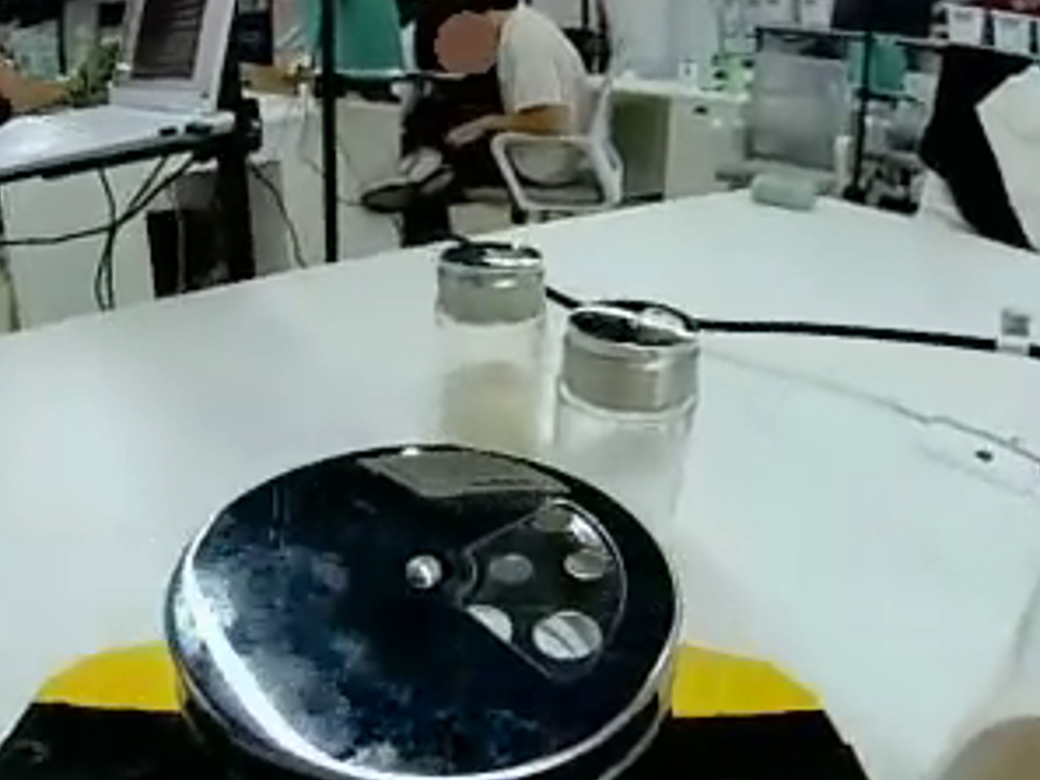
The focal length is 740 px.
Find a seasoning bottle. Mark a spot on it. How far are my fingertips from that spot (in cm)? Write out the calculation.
Where the fingertips would meet: pixel (488, 619), depth ≈ 12.8 cm
Seasoning bottle: pixel (625, 355), depth ≈ 21.3 cm
Forward = object depth - fingertip depth = 21.3 - 12.8 = 8.5 cm
Right of the fingertips ≈ 4.7 cm
Down from the fingertips ≈ -4.4 cm
Distance = √(forward² + right² + down²) = √(8.5² + 4.7² + (-4.4)²) = 10.7 cm
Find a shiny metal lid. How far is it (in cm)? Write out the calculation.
Position in the image: (484, 281)
Edge pixels: (439, 283), (541, 283)
Size in the image = 541 - 439 = 102 px
Real size ≈ 4.0 cm
Depth = focal length · real size / size in the image = 740 · 4.0 / 102 = 29.0 cm
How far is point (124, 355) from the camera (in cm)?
42.6
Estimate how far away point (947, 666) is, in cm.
17.4
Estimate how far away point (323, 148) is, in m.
1.824
